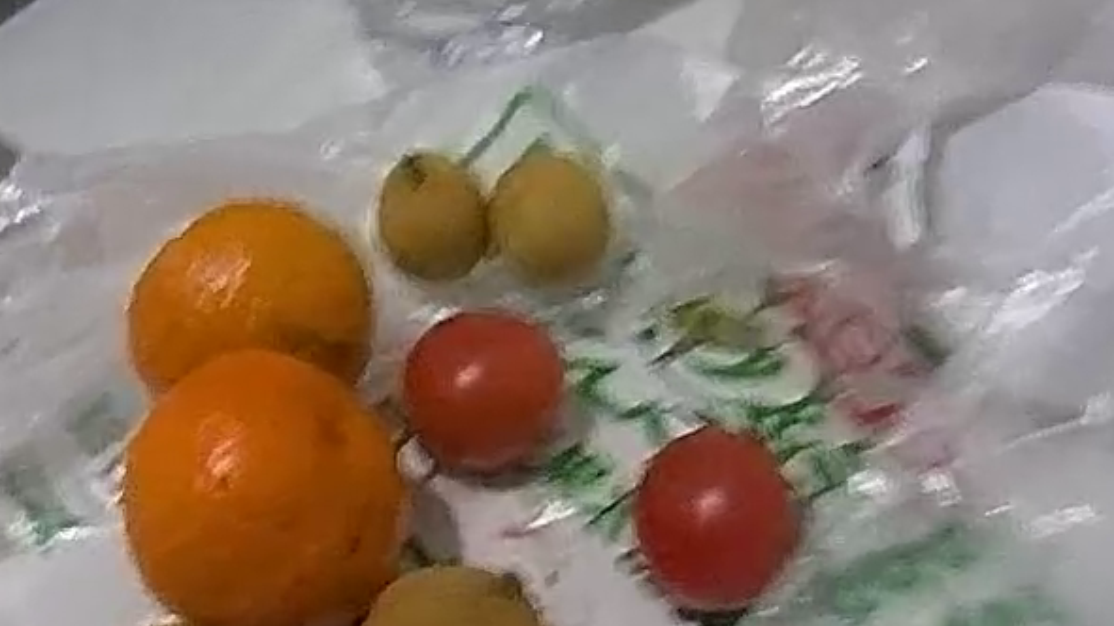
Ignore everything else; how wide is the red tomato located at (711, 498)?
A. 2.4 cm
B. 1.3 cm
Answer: A
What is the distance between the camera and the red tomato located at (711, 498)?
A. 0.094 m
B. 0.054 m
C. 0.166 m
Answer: C
